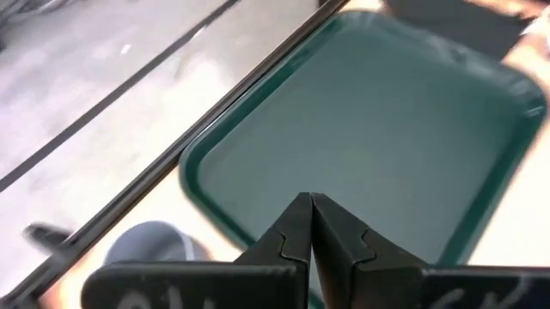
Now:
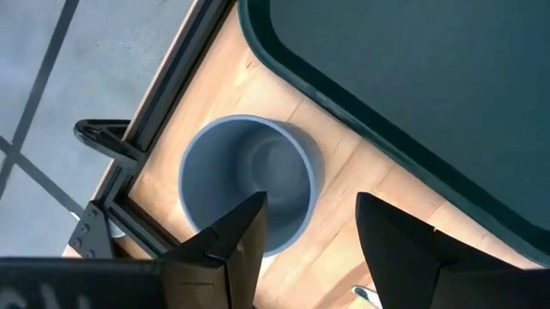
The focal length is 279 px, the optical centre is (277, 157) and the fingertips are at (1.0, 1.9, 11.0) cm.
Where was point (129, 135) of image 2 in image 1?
[71, 238]
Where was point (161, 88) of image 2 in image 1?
[108, 211]
